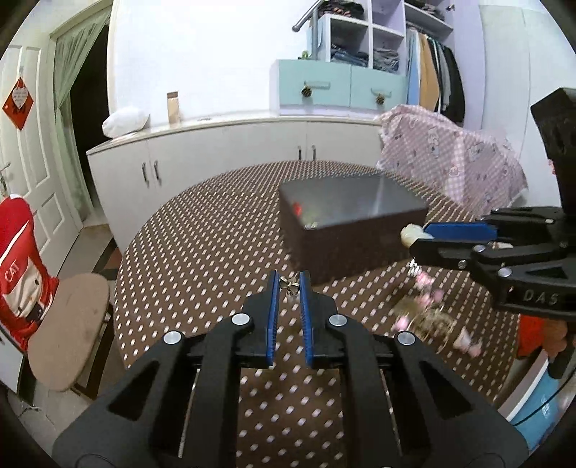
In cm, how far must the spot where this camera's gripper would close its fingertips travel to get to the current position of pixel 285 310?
5.9

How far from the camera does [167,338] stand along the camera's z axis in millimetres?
61

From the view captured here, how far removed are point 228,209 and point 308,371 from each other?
0.815 ft

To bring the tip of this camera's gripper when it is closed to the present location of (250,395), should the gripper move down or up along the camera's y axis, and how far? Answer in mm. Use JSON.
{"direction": "down", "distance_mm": 79}

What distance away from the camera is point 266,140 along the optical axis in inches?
36.95

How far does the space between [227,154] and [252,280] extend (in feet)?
2.79

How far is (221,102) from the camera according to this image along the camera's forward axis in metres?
1.19

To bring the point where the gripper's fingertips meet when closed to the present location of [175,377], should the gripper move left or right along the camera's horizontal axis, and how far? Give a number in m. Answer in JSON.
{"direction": "left", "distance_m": 0.034}

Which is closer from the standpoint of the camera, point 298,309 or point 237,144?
point 298,309

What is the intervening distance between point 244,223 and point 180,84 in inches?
51.56

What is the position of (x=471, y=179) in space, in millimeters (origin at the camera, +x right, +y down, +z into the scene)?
(754, -178, 680)

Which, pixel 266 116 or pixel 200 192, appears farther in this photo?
pixel 266 116

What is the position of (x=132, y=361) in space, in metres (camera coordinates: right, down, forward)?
(-0.124, 0.110, 0.116)

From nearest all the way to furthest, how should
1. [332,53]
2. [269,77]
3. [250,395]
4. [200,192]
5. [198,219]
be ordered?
[250,395] → [198,219] → [200,192] → [332,53] → [269,77]

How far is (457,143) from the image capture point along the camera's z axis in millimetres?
617

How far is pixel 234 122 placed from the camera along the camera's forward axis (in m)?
0.87

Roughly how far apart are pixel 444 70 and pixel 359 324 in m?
1.54

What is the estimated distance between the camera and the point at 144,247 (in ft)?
0.79

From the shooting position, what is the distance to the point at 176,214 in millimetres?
309

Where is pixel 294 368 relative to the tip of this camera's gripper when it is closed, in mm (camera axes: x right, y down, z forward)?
(4, 67, 1)

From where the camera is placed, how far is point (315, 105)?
38.71 inches

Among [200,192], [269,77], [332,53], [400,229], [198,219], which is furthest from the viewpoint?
[269,77]

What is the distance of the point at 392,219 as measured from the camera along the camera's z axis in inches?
7.24

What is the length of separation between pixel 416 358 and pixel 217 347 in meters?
0.06

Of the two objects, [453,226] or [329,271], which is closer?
[453,226]

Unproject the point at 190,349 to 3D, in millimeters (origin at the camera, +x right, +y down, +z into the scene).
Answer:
(-35, 45, 64)

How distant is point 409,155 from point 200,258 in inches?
40.40
